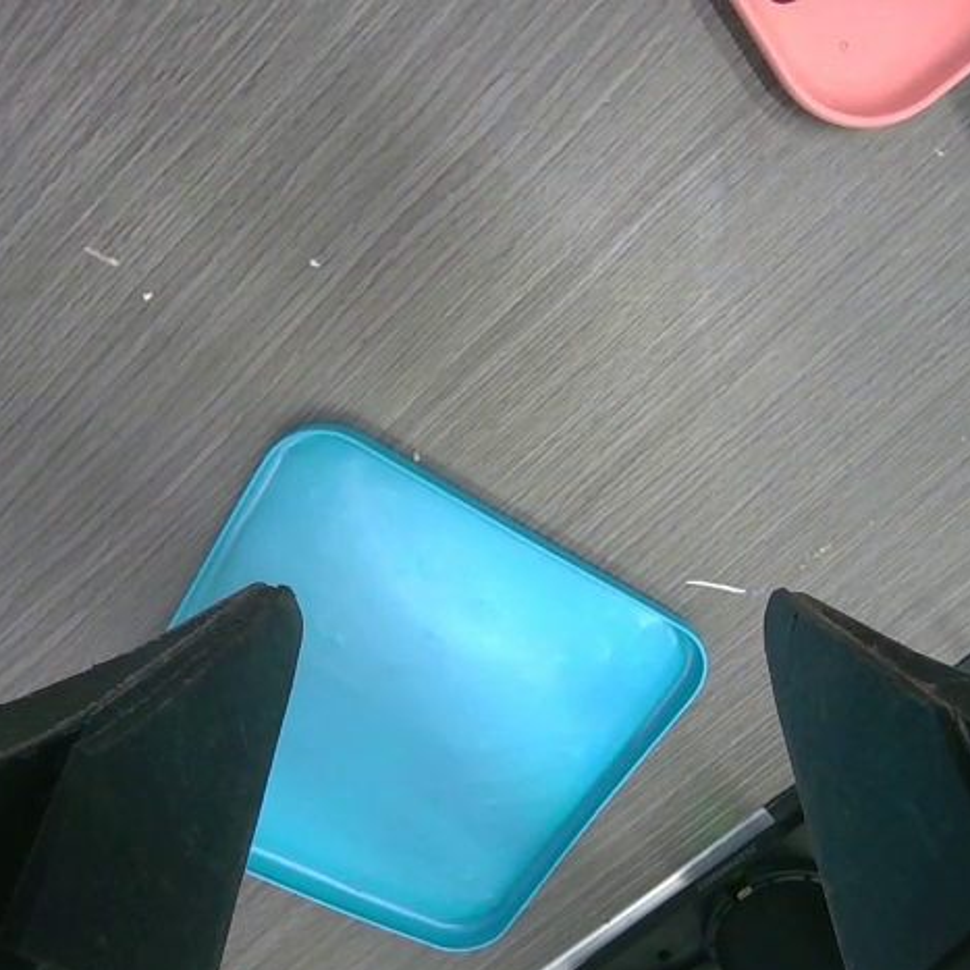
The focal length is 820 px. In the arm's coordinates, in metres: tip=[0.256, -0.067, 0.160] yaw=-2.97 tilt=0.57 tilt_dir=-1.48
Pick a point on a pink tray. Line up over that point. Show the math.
Pink tray: at (863, 63)
Where the gripper would land: (511, 427)
Gap right in the picture ≈ 0.111 m
Gap up in the picture ≈ 0.117 m
Picture right, in the arm's axes = (cos(yaw), sin(yaw)) = (cos(-2.97), sin(-2.97)) = (-0.985, -0.171)
Picture up, in the arm's axes = (-sin(yaw), cos(yaw)) = (0.171, -0.985)
Move = gap right · picture right + gap up · picture up = 0.111 · (-0.985, -0.171) + 0.117 · (0.171, -0.985) = (-0.089, -0.134) m
Target = tip + move = (0.256, -0.067) + (-0.089, -0.134) = (0.167, -0.201) m
Distance to move = √((-0.089)² + (-0.134)²) = 0.161 m
Already lined up (within 0.02 m)? 0.161 ≥ 0.02, so no
